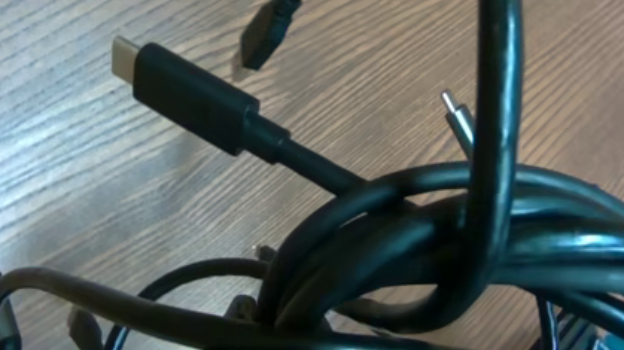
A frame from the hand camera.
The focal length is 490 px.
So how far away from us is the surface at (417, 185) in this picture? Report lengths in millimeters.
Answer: Maybe 75 millimeters.
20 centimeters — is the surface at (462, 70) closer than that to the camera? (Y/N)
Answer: N
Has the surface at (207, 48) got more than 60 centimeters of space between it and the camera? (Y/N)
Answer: N
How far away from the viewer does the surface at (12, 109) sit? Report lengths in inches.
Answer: Roughly 10.5 inches.
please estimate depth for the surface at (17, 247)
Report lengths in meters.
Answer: 0.264 meters, roughly.
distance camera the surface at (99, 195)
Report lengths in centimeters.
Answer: Somewhere near 28.5 centimeters.
